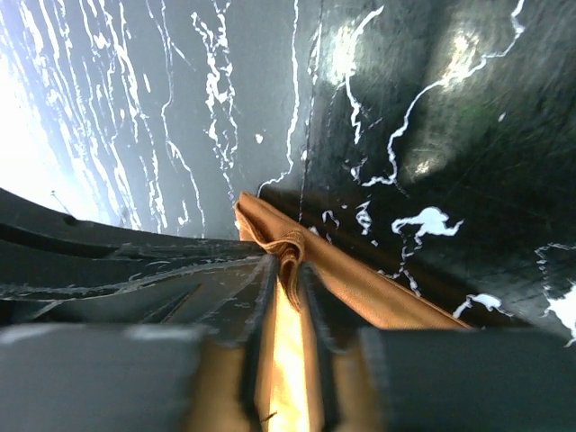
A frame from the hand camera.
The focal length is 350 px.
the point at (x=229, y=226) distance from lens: 20.9 centimeters
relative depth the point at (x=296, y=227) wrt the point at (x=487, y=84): 7.0 centimeters
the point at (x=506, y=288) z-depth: 10.3 centimeters
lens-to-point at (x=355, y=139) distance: 12.0 centimeters
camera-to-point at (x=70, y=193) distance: 51.5 centimeters
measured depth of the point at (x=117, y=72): 23.6 centimeters
